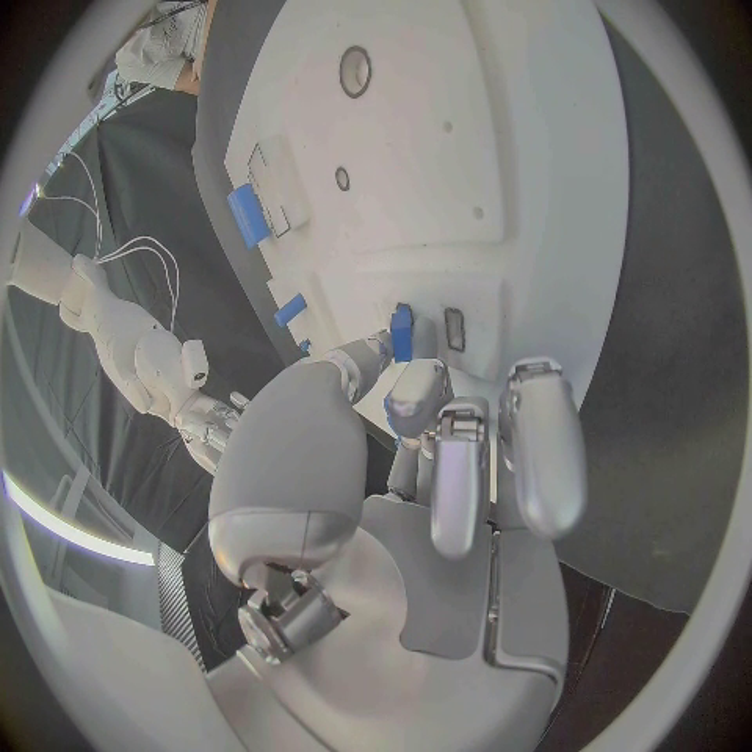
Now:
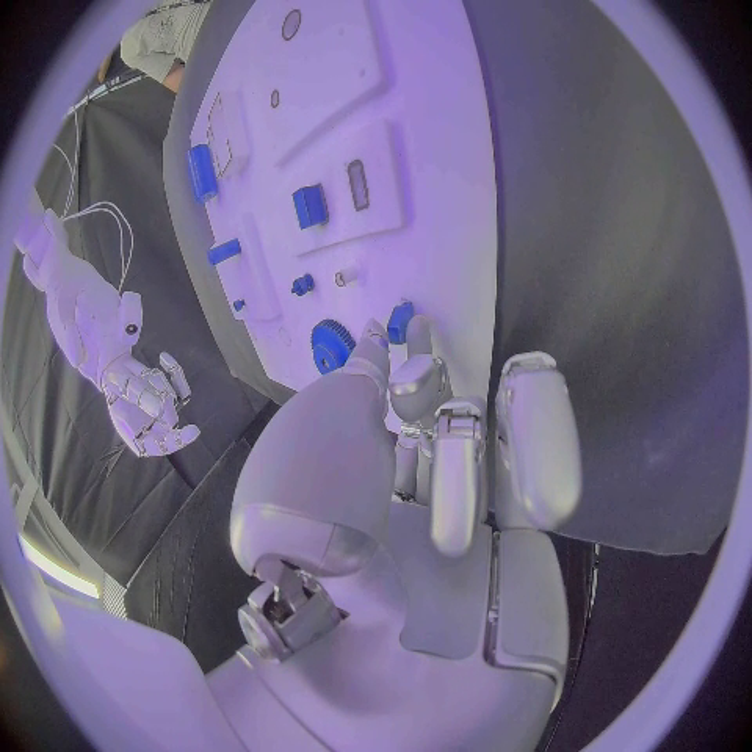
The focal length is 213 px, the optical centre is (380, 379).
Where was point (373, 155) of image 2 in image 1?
[478, 310]
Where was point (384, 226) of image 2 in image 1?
[479, 372]
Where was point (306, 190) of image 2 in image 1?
[398, 319]
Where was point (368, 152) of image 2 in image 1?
[473, 304]
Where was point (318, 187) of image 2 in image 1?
[409, 308]
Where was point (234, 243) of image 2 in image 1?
[299, 299]
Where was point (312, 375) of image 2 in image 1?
[381, 412]
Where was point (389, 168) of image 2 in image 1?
[494, 331]
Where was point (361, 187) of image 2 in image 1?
[460, 332]
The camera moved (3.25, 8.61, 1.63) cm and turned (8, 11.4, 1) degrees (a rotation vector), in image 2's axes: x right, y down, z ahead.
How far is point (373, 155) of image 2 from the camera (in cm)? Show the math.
In image 1: (478, 310)
Lens distortion: too large to triangulate
Depth ≈ 9.4 cm
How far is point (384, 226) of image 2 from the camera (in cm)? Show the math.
In image 1: (479, 372)
Lens distortion: too large to triangulate
Depth ≈ 11.4 cm
